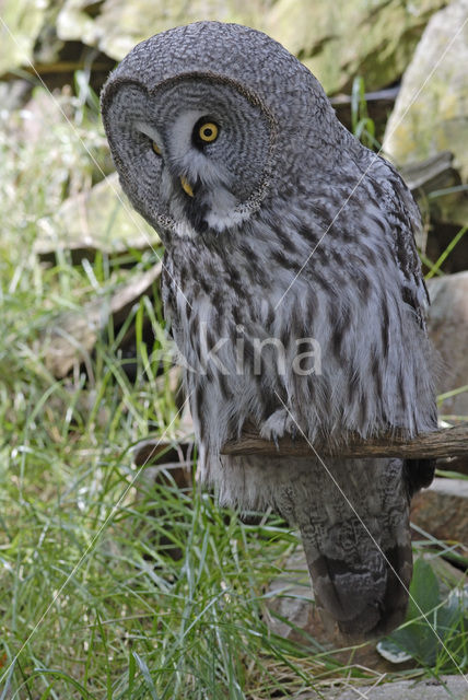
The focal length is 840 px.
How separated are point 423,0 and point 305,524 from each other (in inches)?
134

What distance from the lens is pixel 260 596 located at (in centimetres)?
260

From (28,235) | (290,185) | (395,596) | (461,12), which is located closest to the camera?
(290,185)

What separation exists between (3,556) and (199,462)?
0.98m

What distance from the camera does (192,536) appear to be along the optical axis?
2.83m

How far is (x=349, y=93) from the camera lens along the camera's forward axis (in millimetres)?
4918

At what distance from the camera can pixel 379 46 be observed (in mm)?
4797

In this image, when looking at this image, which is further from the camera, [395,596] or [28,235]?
[28,235]

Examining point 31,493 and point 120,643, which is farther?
point 31,493

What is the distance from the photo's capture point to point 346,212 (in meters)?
2.10

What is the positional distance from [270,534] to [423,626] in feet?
2.34

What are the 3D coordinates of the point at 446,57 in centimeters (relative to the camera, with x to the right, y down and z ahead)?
(110, -151, 434)

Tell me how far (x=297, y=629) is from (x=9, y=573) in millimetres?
1058

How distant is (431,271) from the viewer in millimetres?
3783

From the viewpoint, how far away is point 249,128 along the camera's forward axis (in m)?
2.03

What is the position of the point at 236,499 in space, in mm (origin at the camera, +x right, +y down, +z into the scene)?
(8, 434, 2439)

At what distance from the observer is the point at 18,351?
4.43 metres

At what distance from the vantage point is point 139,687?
2209 mm

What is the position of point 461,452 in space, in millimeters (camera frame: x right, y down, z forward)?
(482, 216, 1772)

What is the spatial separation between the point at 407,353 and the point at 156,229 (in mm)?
764

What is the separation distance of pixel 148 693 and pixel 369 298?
4.01 ft

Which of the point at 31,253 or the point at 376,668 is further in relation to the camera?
the point at 31,253

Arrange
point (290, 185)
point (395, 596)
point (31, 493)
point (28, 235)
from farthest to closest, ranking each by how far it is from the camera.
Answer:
point (28, 235) > point (31, 493) > point (395, 596) > point (290, 185)
